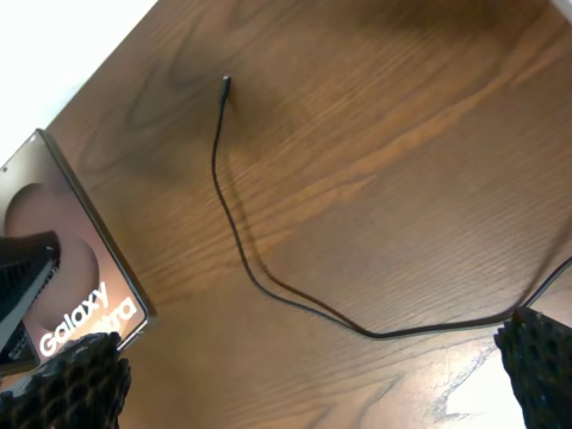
Operator: Which object, the spot at 63,26 or the spot at 516,333, has more distance to the camera?
Robot: the spot at 63,26
Operator: Given 21cm, is the spot at 179,319 nearer the camera than that?
Robot: no
Operator: For the spot at 433,372 and the spot at 44,56, which is farther from the camera?
Robot: the spot at 44,56
